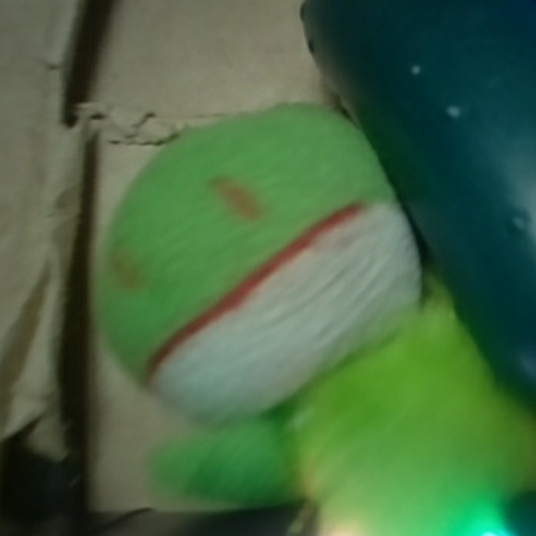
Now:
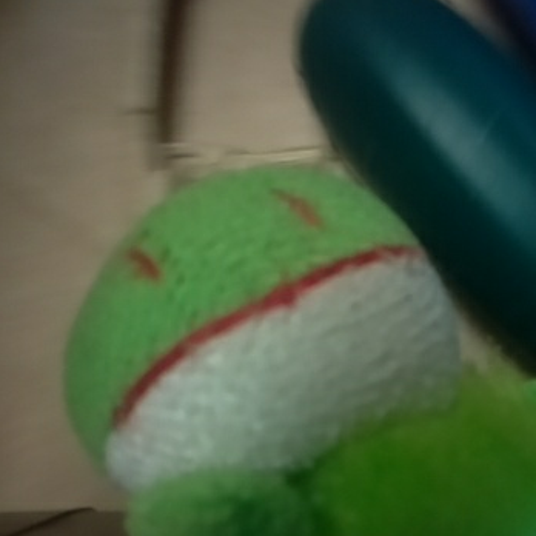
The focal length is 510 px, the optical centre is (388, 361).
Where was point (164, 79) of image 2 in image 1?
[86, 42]
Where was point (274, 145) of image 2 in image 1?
[190, 110]
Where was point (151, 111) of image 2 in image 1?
[68, 71]
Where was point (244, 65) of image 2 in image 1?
[167, 31]
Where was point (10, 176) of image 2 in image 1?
out of view
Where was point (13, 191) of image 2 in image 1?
out of view
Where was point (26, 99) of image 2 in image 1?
out of view
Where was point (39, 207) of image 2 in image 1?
out of view
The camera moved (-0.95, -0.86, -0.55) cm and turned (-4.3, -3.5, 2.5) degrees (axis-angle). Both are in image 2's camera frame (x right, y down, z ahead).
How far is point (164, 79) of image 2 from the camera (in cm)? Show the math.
In image 1: (86, 42)
Lens distortion: too large to triangulate
Depth by eye ≈ 8.2 cm
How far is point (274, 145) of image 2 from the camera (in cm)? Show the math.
In image 1: (190, 110)
Lens distortion: too large to triangulate
Depth by eye ≈ 8.2 cm
